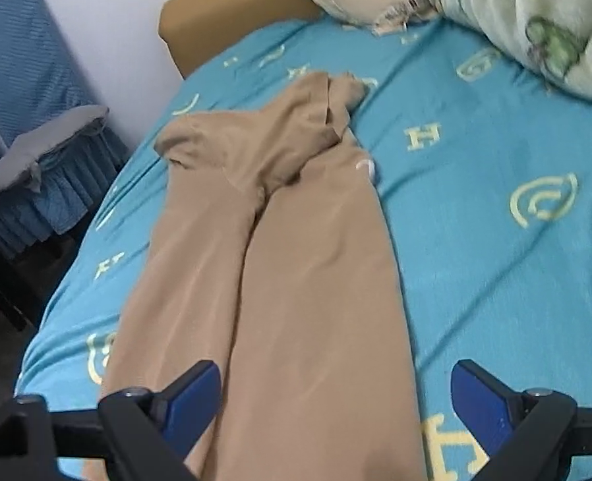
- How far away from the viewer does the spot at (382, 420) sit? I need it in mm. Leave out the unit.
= 252
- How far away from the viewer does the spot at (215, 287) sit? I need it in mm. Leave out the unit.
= 406
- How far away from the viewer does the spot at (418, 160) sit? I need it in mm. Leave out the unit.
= 467
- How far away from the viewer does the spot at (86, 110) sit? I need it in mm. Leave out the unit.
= 1262
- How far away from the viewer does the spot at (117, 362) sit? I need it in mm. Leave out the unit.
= 377
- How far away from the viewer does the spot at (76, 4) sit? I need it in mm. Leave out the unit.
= 1212
